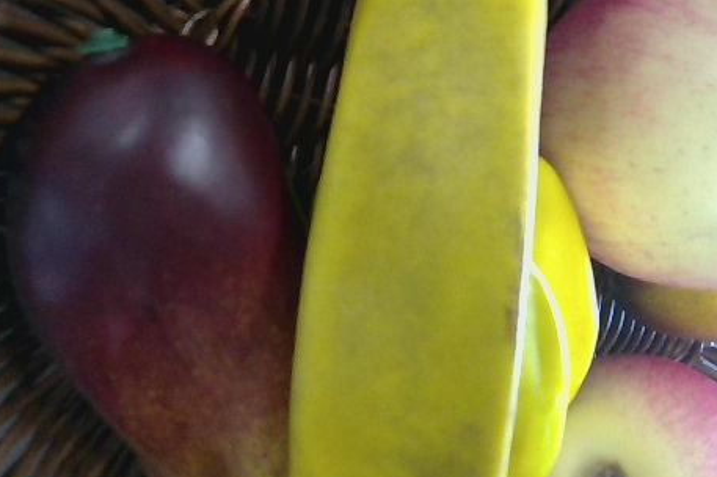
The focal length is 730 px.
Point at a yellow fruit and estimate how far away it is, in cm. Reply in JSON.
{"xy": [416, 270], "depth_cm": 11.3}
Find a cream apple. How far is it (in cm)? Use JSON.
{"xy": [681, 118], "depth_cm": 15.4}
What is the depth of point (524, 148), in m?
0.12
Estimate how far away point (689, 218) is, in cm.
15.9
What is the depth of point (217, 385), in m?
0.14
